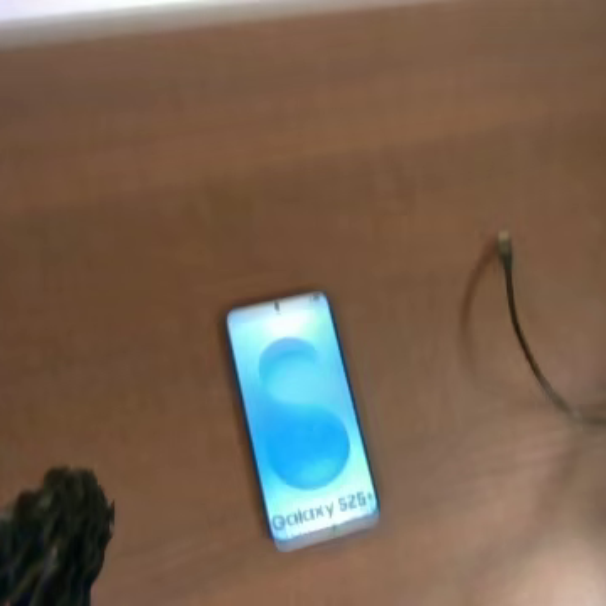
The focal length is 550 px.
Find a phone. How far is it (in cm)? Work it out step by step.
Location: (312, 465)
Opposite edges: (275, 299), (328, 538)
Span in the image = sqrt((328 - 275)**2 + (538 - 299)**2) = 245 px
True span ~ 16.5 cm
Depth = focal length * true span / span in the image = 550 * 16.5 / 245 = 37.0 cm
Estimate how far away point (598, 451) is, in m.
0.412
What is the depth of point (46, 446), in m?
0.347
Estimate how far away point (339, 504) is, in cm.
36.3
